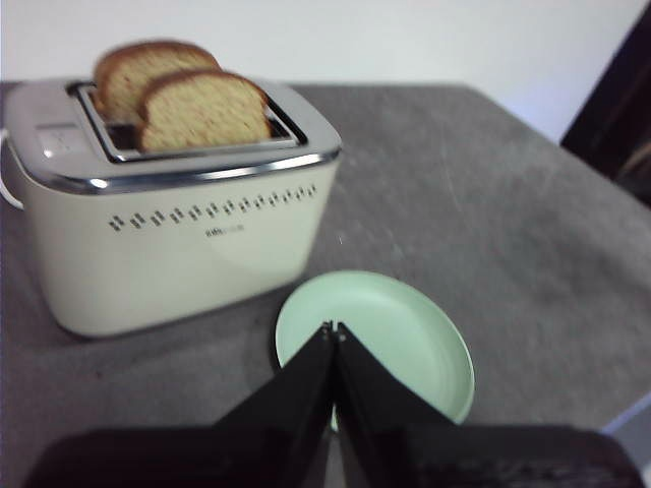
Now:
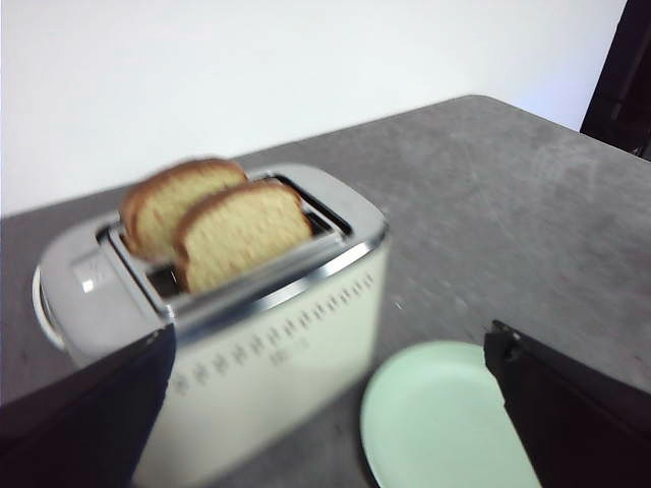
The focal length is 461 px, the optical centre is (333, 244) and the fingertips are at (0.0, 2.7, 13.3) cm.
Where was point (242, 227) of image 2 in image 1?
[205, 109]
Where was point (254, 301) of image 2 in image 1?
[201, 173]
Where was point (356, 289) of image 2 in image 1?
[299, 194]
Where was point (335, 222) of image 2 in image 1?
[294, 131]
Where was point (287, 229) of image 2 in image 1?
[247, 124]
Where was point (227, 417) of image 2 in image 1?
[155, 275]
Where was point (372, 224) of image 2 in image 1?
[328, 142]
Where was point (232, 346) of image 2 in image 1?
[172, 208]
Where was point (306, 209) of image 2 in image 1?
[270, 117]
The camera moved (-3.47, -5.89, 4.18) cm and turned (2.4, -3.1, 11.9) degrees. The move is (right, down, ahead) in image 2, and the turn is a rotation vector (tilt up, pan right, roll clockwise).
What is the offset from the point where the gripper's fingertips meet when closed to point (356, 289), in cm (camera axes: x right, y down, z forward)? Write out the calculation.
Same point in image 1: (299, 194)
Lens distortion: small
With the camera's turn undone = (299, 194) rotated by (-2.4, 3.1, -11.9) degrees = (316, 219)
Parallax in y = 219 - 289 = -70 px
Pixels from centre = 219 - 244 = -25 px
Depth = (focal length * move down - pixels from centre * move ahead) / parallax = (461 * (-5.89) - (-25) * 4.18) / (-70) = (-2715.29 - (-104.5)) / (-70) = -2610.79 / (-70) = 37.3 cm
Right of the camera = (x - centre x) * depth / focal length = (356 - 333) * 37.3 / 461 = 1.9 cm
Down from the camera = (y - centre y) * depth / focal length = (289 - 244) * 37.3 / 461 = 3.6 cm
From the fingertips = (right, down, depth) - fingertips = (1.9, 3.6, 37.3) - (0.0, 2.7, 13.3) = (1.9, 0.9, 24.0) cm
If I closed now, would that point be between the fingertips? no
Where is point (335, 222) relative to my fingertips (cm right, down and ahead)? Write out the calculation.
Same point in image 1: (294, 131)
Lens distortion: small
With the camera's turn undone = (294, 131) rotated by (-2.4, 3.1, -11.9) degrees = (299, 159)
Parallax in y = 159 - 222 = -63 px
Pixels from centre = 159 - 244 = -85 px
Depth = (focal length * move down - pixels from centre * move ahead) / parallax = (461 * (-5.89) - (-85) * 4.18) / (-63) = (-2715.29 - (-355.3)) / (-63) = -2359.99 / (-63) = 37.5 cm
Right of the camera = (x - centre x) * depth / focal length = (335 - 333) * 37.5 / 461 = 0.2 cm
Down from the camera = (y - centre y) * depth / focal length = (222 - 244) * 37.5 / 461 = -1.8 cm
From the fingertips = (right, down, depth) - fingertips = (0.2, -1.8, 37.5) - (0.0, 2.7, 13.3) = (0.2, -4.5, 24.2) cm
If I closed now, would that point be between the fingertips? no
